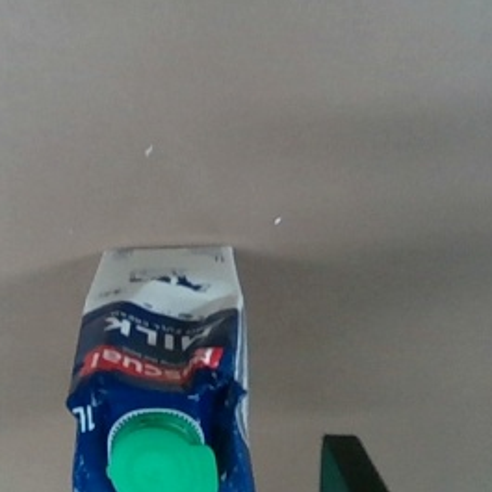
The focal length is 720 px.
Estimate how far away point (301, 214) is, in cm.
41.8
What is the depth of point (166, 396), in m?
0.239
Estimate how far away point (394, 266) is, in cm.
42.3
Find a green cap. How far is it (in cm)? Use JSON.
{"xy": [162, 470], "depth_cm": 22.6}
